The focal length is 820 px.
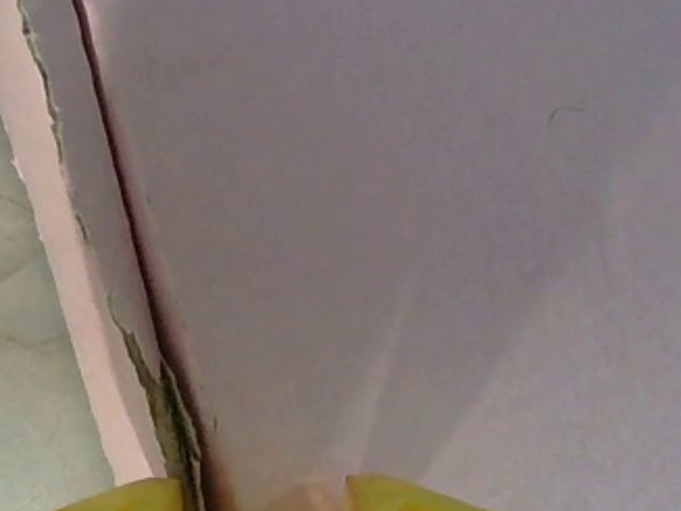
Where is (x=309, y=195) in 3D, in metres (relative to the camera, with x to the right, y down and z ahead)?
(-0.004, -0.007, 0.090)

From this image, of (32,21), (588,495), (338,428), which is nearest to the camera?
(32,21)

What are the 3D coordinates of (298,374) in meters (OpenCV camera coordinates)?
(-0.005, 0.013, 0.092)

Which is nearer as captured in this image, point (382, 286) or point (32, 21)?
point (32, 21)

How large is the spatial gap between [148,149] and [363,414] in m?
0.040

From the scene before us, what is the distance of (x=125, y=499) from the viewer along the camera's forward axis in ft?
0.271

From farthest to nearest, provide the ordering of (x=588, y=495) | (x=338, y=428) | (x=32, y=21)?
(x=588, y=495), (x=338, y=428), (x=32, y=21)

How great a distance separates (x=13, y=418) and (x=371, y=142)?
0.210ft

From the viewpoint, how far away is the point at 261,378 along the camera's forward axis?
89 mm

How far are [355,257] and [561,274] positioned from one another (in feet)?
0.106

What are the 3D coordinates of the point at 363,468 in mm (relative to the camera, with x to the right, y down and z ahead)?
(2, 25, 98)

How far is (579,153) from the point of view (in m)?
0.112

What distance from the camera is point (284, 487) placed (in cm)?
9.2

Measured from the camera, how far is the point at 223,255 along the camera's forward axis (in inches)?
3.38

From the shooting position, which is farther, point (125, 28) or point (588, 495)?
point (588, 495)

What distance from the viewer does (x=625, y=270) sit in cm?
11.7

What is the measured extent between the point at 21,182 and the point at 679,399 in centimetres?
9.9

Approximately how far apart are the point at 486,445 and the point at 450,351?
0.55 inches

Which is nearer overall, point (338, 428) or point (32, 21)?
point (32, 21)

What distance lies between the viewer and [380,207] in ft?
0.313

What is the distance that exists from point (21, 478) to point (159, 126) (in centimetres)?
6.3

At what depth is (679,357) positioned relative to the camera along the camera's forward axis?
0.125 m

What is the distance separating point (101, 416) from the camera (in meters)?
0.107
